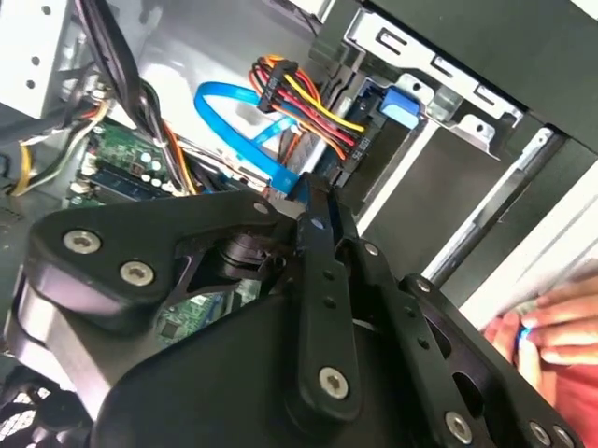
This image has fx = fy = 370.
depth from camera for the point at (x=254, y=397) Approximately 62 mm.
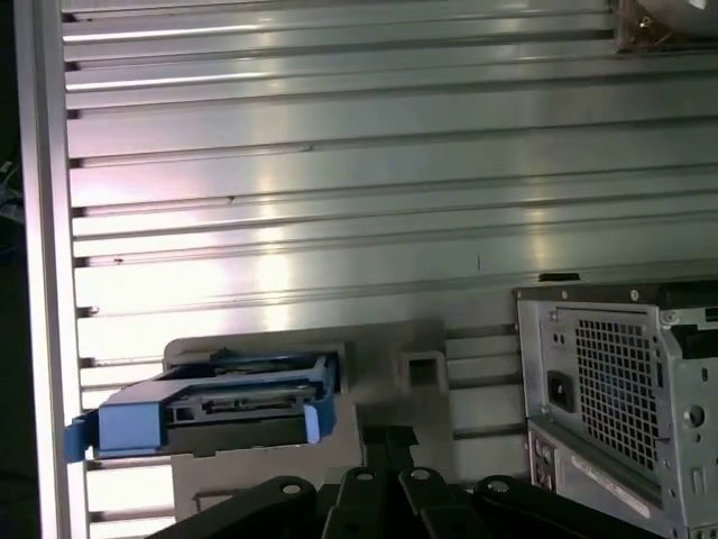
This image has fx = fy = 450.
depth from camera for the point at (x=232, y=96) Approximately 362 mm.
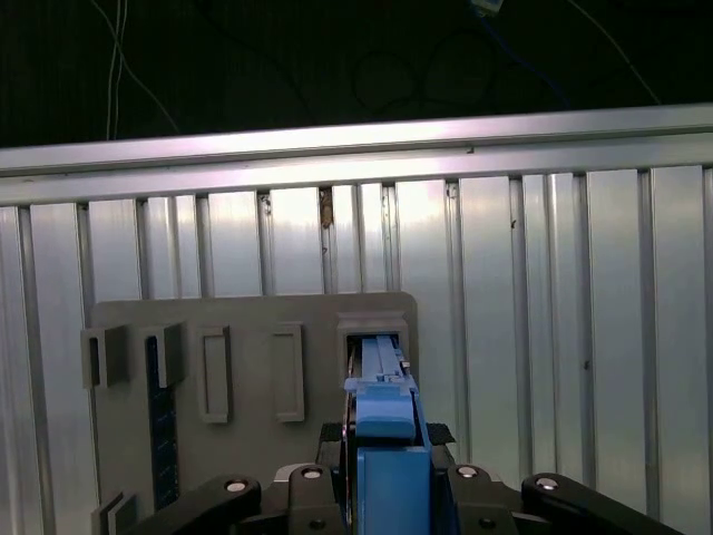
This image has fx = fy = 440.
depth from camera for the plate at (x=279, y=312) Approximately 276 mm.
